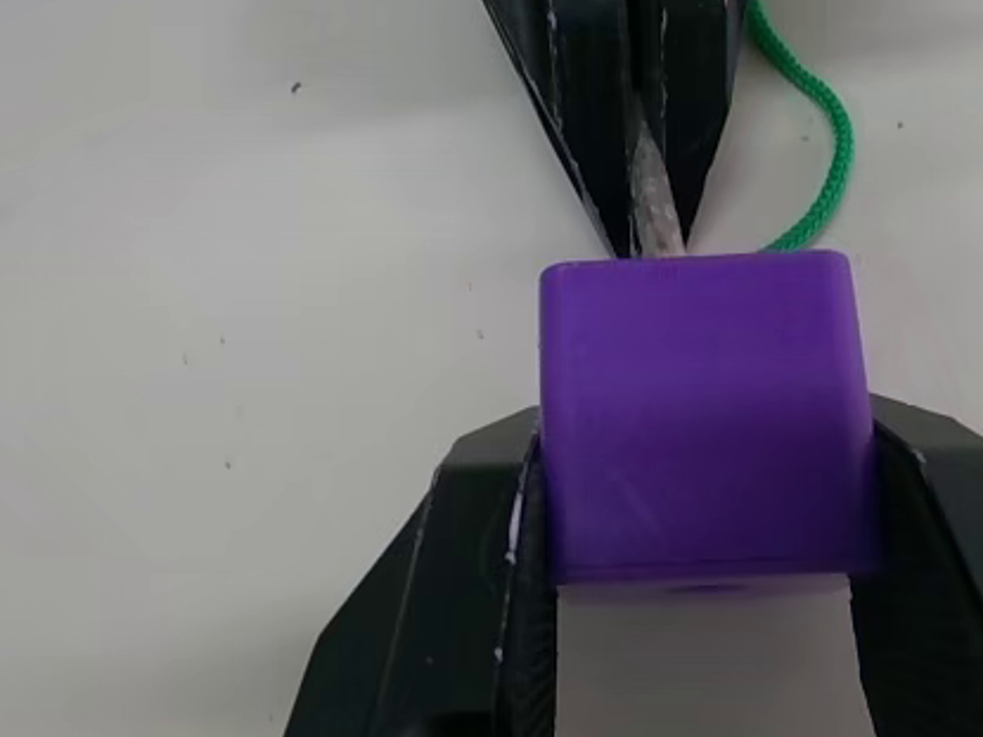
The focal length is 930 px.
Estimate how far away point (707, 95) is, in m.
0.10
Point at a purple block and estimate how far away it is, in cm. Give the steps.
Pixel: (707, 413)
Edge pixels: (543, 427), (869, 412)
Apparent size = sqrt((869 - 543)^2 + (427 - 412)^2) = 326 px
True size: about 2.8 cm
Depth = focal length * true size / apparent size = 930 * 2.8 / 326 = 8.0 cm
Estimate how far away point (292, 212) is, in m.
0.12
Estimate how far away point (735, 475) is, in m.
0.08
